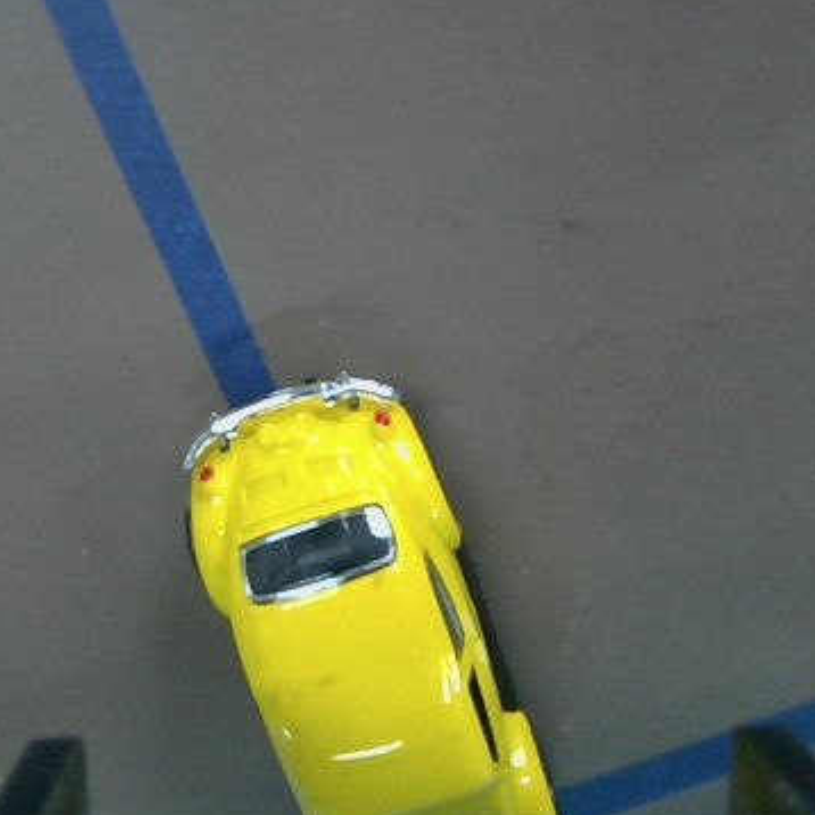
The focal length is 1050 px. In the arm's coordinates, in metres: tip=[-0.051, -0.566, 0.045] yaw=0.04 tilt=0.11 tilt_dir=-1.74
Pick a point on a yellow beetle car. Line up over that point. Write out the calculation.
Yellow beetle car: pixel (358, 661)
Spot straight below the gripper: (399, 716)
Offset right in the image ~ -0.007 m
Offset up in the image ~ 0.009 m
Image right, in the arm's axes = (cos(yaw), sin(yaw)) = (cos(0.04), sin(0.04)) = (0.999, 0.040)
Image up, in the arm's axes = (-sin(yaw), cos(yaw)) = (-0.040, 0.999)
Move = offset right * image right + offset up * image up = -0.007 * (0.999, 0.040) + 0.009 * (-0.040, 0.999) = (-0.007, 0.009) m
Goal = tip + move = (-0.051, -0.566) + (-0.007, 0.009) = (-0.058, -0.557) m
Distance to move = sqrt((-0.007)**2 + 0.009**2) = 0.011 m
Lined up to begin with (within 0.02 m)? 0.011 < 0.02, so yes
